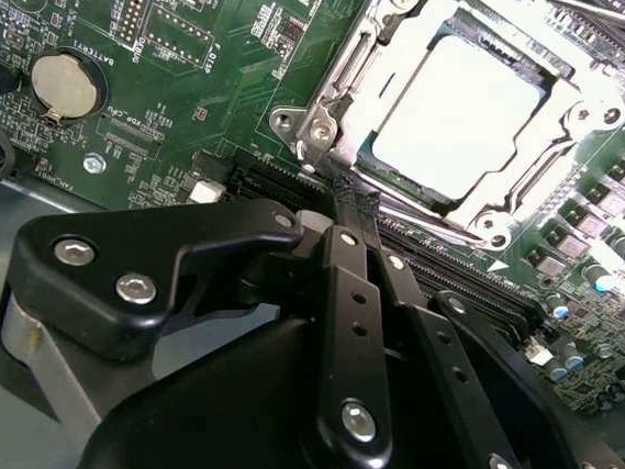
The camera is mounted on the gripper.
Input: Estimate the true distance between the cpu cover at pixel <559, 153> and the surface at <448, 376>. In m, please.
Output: 0.104
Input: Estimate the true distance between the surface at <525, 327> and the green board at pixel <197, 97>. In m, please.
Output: 0.157
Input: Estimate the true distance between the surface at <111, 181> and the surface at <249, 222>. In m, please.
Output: 0.082
